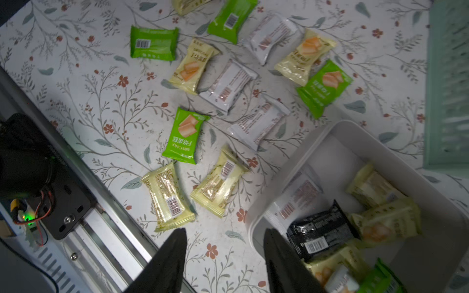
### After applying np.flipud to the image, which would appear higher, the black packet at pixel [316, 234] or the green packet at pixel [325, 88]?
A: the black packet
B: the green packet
A

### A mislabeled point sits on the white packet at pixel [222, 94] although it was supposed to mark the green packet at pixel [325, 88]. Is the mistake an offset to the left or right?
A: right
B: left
B

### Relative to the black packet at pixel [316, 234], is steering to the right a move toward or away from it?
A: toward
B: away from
A

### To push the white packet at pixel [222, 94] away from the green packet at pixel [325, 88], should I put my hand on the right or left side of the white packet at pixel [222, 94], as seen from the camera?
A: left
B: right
B

